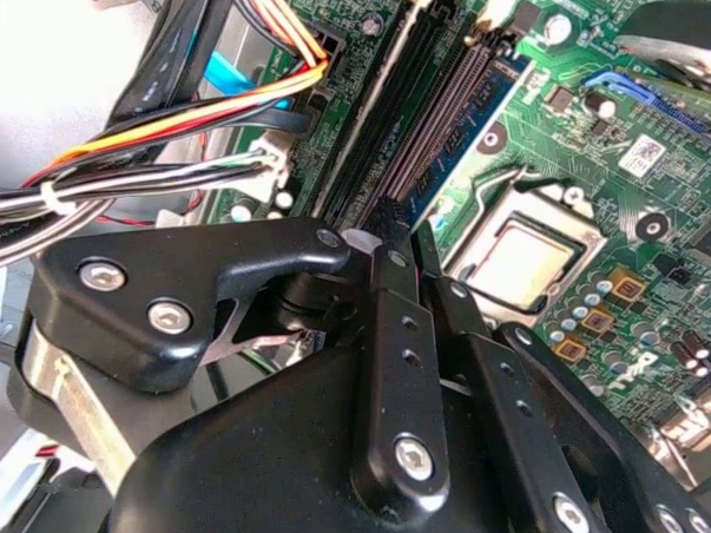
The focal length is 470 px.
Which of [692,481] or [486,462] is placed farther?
[692,481]

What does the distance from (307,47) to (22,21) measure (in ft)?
0.399

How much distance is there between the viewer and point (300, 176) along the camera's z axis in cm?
17.5

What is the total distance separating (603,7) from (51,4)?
0.187 meters

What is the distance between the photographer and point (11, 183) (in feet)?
0.662

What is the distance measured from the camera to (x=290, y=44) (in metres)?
0.122

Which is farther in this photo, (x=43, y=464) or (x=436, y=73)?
(x=43, y=464)

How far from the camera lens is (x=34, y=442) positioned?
138 mm

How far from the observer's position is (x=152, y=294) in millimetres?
77

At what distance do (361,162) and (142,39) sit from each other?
9.4cm

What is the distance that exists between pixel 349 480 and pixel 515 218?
5.28 inches

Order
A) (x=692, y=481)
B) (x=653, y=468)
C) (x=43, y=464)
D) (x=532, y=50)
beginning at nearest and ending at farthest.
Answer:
(x=653, y=468)
(x=532, y=50)
(x=43, y=464)
(x=692, y=481)

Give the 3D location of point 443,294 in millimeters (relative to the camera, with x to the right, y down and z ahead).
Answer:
(24, 7, 124)

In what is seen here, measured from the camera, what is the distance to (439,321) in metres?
0.118

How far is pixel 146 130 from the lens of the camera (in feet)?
0.386

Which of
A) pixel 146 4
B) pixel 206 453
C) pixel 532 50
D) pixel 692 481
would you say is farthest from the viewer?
pixel 692 481

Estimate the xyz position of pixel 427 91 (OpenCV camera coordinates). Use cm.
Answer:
(2.4, -5.8, 15.5)

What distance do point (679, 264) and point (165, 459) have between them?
200mm

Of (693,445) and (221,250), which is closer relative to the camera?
(221,250)

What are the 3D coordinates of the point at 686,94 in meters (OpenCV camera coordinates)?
(0.081, -0.042, 0.111)

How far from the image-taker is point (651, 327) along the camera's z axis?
0.662 feet

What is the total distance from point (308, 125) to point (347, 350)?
79mm

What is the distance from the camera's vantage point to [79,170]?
0.408 ft
